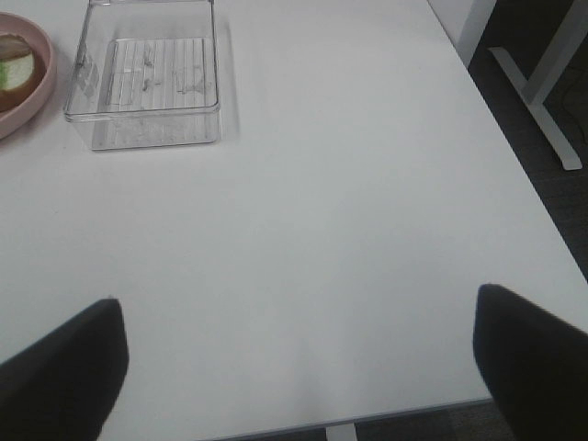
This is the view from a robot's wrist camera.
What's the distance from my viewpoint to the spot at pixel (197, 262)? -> 15 in
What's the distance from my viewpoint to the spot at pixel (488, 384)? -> 5 in
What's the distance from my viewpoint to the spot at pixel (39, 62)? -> 19 in
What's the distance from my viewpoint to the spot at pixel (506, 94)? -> 60 in
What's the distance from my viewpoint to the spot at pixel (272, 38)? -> 21 in
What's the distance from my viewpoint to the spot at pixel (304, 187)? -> 16 in
